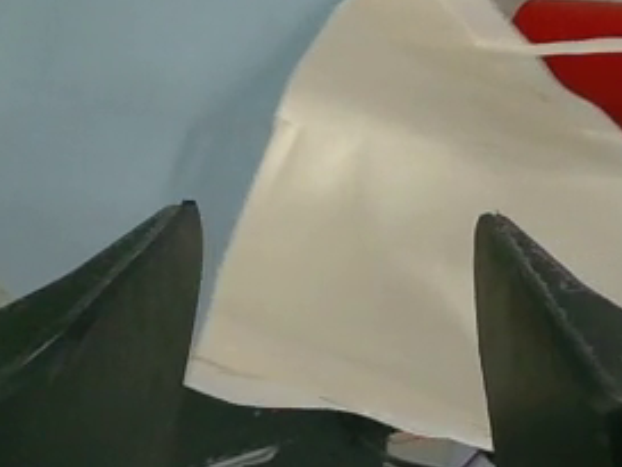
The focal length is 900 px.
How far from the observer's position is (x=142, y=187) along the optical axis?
0.216m

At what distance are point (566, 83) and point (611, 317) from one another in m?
0.617

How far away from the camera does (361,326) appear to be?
0.712 ft

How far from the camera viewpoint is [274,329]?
0.638ft

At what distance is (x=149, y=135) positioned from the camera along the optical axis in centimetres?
22.1

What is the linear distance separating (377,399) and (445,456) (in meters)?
0.561

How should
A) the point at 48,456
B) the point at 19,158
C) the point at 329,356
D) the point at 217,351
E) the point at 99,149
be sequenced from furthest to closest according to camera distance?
the point at 19,158 → the point at 99,149 → the point at 329,356 → the point at 217,351 → the point at 48,456

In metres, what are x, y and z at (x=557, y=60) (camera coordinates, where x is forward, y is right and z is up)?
(0.680, 0.193, 0.135)

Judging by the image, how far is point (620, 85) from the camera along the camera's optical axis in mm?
646

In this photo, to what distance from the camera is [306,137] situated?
195mm

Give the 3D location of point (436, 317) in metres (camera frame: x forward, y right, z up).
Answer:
(0.236, 0.033, -0.022)

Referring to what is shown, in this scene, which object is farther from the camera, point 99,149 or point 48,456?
point 99,149

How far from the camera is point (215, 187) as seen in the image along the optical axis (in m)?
0.195

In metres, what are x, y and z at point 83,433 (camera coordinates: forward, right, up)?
(0.096, -0.023, -0.020)

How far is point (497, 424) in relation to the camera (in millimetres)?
122

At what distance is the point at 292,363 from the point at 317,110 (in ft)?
0.182

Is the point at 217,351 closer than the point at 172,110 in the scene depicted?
Yes

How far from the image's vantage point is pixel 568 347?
3.48 inches

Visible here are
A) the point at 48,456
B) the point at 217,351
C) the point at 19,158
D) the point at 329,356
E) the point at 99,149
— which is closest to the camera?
the point at 48,456

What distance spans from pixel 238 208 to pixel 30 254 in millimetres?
74

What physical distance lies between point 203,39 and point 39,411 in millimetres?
143

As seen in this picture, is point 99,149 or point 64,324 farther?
point 99,149
